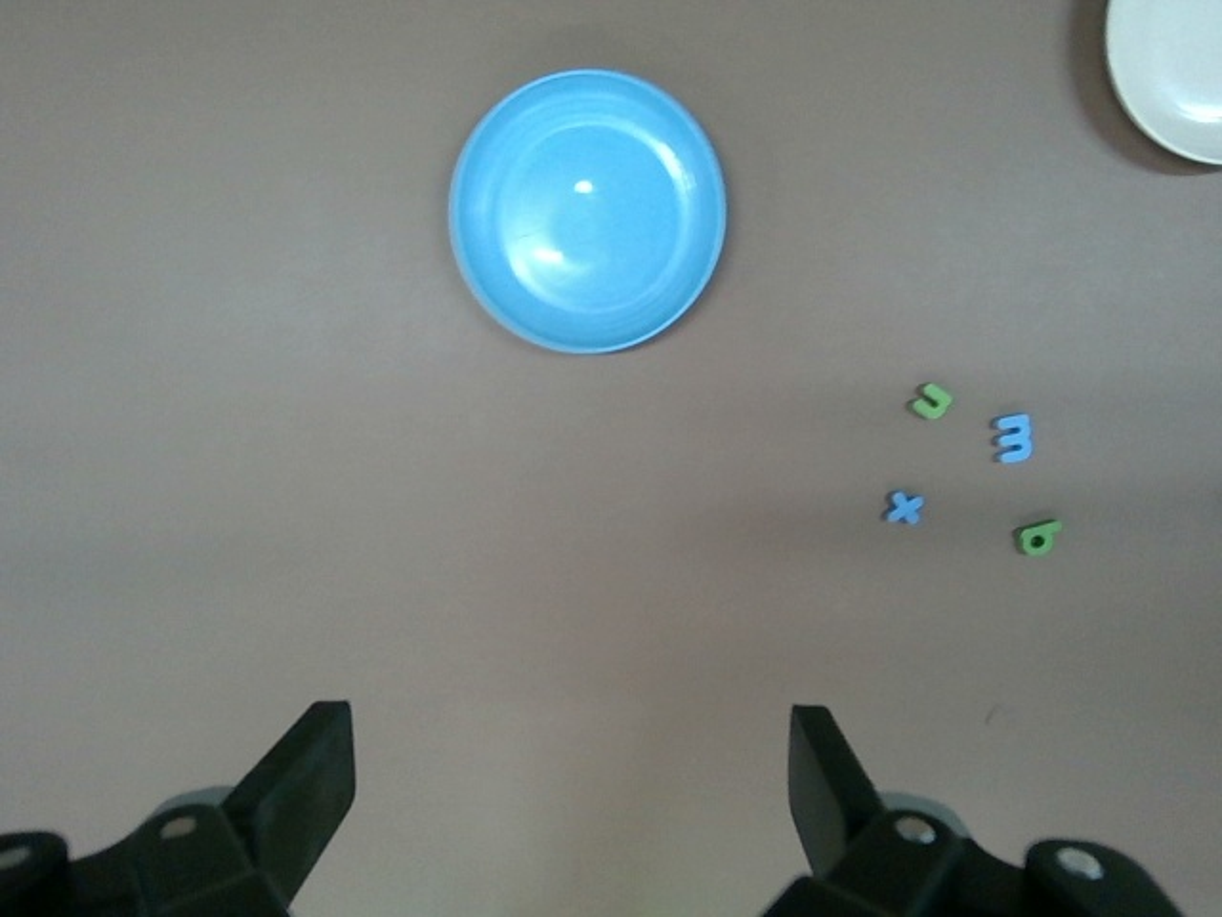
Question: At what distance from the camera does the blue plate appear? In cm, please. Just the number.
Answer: 55.5

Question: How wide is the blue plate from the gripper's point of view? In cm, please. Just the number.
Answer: 20.0

